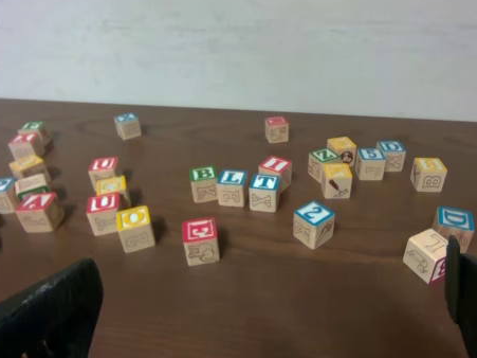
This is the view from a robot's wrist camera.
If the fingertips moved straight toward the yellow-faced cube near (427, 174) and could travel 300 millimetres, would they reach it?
no
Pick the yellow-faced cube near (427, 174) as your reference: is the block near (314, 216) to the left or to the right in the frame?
left
